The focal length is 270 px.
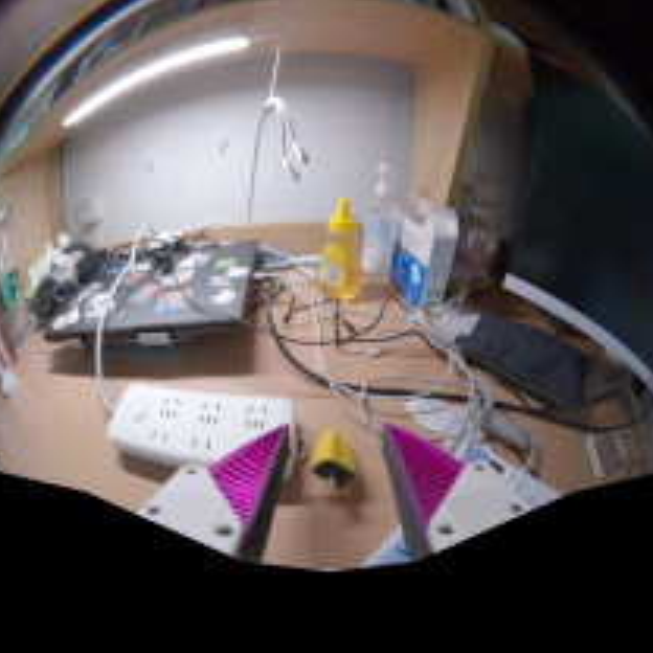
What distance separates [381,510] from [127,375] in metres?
0.32

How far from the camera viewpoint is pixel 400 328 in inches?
14.55

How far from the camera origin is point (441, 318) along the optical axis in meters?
0.38

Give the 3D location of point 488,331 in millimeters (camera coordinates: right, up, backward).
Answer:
(200, -6, -299)

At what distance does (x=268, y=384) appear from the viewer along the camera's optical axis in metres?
0.28

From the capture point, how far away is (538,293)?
251 millimetres

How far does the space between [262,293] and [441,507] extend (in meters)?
0.40

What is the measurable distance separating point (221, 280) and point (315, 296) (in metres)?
0.15

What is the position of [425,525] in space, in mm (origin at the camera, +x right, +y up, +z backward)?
(32, -65, -66)

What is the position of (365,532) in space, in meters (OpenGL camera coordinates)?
(0.029, -0.155, -0.161)

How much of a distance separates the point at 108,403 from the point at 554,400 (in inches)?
19.61

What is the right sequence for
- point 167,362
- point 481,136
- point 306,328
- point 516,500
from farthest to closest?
point 481,136
point 306,328
point 167,362
point 516,500

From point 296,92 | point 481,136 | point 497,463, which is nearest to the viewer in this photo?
point 497,463

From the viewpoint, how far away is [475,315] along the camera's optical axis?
15.49 inches

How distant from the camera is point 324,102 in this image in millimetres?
473

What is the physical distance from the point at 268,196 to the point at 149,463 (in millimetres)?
611

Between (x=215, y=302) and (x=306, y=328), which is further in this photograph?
(x=306, y=328)

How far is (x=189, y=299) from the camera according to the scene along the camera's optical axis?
0.964ft

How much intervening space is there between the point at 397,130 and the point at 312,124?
205 millimetres

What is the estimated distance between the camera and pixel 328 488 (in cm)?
19.3

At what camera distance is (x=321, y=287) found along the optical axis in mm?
419

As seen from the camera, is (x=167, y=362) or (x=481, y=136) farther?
(x=481, y=136)
